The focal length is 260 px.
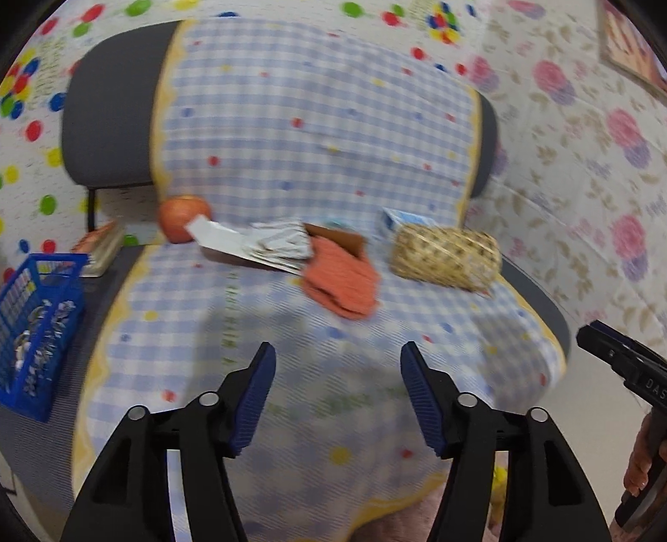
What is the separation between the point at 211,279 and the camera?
10.43 inches

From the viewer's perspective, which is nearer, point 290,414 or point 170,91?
point 290,414

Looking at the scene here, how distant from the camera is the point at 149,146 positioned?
10.56 inches

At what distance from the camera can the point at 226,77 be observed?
10.44 inches

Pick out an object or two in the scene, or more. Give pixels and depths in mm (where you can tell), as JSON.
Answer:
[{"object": "blue plastic crate", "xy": [33, 333]}, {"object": "woven straw basket", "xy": [445, 259], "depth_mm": 302}, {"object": "reddish round fruit", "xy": [181, 218], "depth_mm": 305}, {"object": "orange knitted cloth", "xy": [341, 282], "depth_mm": 237}, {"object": "blue-white carton", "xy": [402, 221]}, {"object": "blue checked cloth", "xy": [292, 121], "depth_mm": 326}]

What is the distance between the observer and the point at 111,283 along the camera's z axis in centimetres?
22.6

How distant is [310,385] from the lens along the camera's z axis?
0.175 metres

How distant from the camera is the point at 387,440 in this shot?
172 millimetres

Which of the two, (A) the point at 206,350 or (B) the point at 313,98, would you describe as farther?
(B) the point at 313,98

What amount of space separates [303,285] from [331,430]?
132 millimetres

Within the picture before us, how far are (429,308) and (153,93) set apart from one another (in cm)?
46.9

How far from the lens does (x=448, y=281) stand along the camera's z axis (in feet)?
1.078

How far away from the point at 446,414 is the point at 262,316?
191 millimetres

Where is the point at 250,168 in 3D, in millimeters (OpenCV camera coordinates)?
(-119, -147, 343)

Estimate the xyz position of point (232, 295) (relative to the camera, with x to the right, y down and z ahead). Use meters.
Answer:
(-0.101, 0.024, 0.247)

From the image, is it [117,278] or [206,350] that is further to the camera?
[117,278]

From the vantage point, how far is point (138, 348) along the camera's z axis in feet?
0.569

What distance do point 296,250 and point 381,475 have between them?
0.232 m
